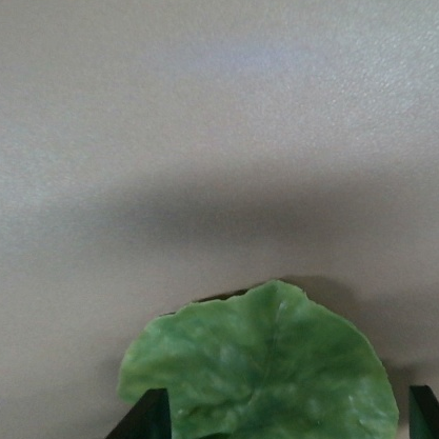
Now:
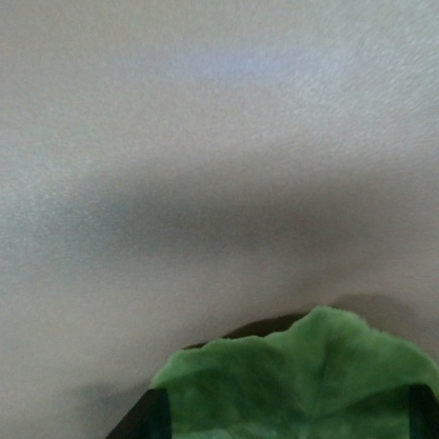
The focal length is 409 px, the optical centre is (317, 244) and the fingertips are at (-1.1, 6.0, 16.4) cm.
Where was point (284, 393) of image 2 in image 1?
[242, 353]
